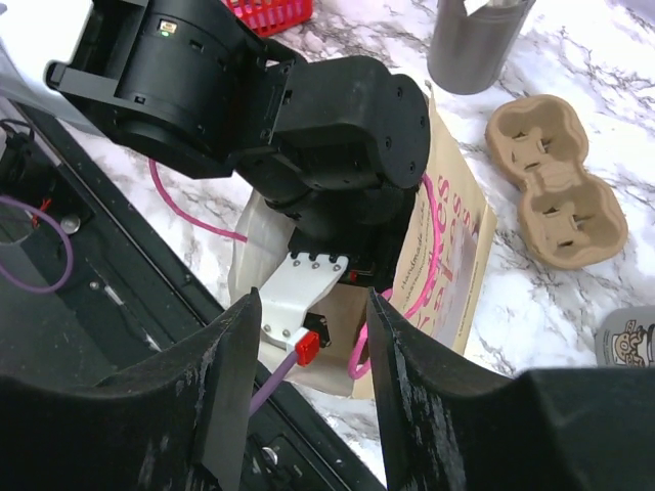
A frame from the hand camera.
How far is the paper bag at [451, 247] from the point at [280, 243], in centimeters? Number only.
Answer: 14
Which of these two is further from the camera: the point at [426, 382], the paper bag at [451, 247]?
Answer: paper bag at [451, 247]
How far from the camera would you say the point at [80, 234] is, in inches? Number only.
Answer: 23
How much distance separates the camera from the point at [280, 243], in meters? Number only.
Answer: 0.35
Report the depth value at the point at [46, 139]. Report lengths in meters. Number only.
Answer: 0.63
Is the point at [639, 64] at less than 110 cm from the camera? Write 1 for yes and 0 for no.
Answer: 1
